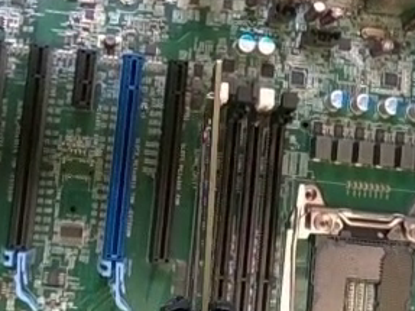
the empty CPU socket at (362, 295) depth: 27 cm
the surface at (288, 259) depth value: 26 cm
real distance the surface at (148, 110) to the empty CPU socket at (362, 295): 13 cm
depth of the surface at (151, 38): 26 cm
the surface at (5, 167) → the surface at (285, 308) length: 14 cm
